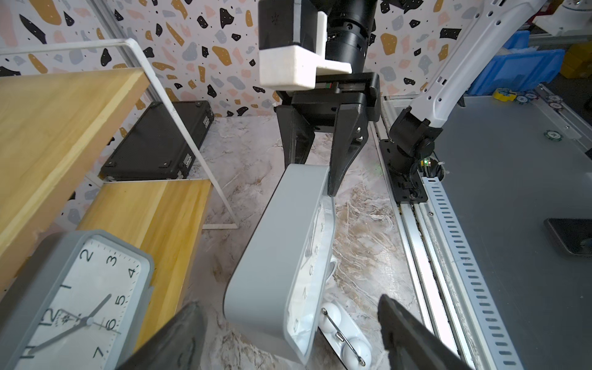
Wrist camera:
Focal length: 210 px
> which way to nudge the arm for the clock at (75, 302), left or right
left
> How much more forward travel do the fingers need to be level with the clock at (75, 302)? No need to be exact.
6 cm
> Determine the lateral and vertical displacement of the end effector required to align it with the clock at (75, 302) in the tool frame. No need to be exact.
left 19 cm, down 7 cm
